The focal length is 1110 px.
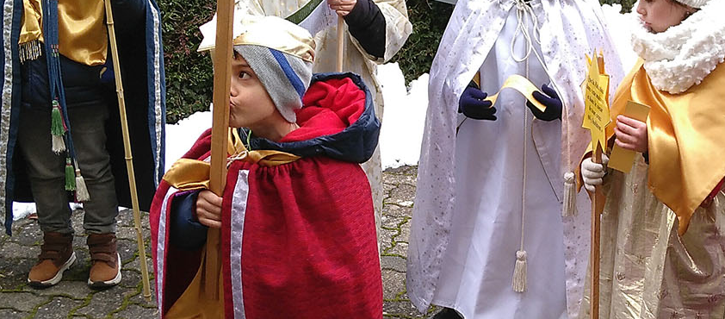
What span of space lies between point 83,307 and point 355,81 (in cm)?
204

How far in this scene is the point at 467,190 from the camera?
3.93 meters

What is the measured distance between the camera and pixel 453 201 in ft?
13.0

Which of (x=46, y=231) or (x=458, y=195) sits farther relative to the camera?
(x=46, y=231)

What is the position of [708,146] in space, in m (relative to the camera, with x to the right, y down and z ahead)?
(0.94, -0.03, 2.93)

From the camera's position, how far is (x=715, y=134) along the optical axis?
2937 millimetres

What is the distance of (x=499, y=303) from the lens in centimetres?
392

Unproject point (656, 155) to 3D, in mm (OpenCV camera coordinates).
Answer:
(800, -8, 2962)

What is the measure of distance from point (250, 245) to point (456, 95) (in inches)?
50.5

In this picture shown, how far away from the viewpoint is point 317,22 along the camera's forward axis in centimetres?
390

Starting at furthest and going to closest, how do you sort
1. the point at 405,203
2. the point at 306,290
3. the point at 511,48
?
1. the point at 405,203
2. the point at 511,48
3. the point at 306,290

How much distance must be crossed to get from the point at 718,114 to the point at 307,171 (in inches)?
44.5

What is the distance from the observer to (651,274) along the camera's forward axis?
3180 millimetres

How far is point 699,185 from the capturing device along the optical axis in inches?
115

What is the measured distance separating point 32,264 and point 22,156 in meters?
0.59

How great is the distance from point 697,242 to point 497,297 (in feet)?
3.16

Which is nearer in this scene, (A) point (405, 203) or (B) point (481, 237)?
(B) point (481, 237)

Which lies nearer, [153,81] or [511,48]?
[511,48]

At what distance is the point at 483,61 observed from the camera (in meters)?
3.75

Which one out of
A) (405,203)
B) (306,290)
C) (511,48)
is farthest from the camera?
(405,203)

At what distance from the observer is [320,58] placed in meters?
3.98

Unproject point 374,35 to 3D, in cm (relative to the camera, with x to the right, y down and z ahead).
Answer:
(4, -43, 384)

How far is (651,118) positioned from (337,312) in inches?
40.3
